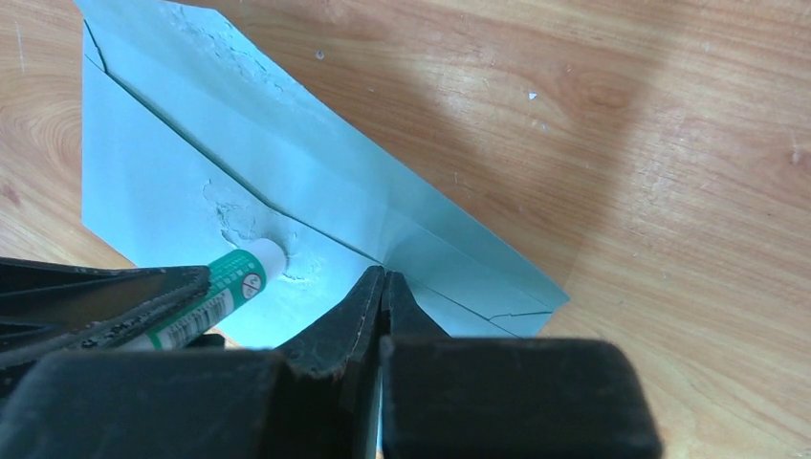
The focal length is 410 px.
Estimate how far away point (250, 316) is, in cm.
19.3
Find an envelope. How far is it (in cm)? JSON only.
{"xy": [227, 163], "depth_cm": 16.6}
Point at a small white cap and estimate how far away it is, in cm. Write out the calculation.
Position in the image: (263, 248)
Endpoints: (256, 240), (281, 273)
Apparent span = √((281 − 256)² + (273 − 240)²) = 41 px
Physical span ≈ 1.7 cm
Distance = focal length × physical span / apparent span = 410 × 1.7 / 41 = 17.0 cm
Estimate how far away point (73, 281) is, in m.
0.119
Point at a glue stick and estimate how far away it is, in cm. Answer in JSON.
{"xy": [243, 272], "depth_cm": 14.7}
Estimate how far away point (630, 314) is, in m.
0.121
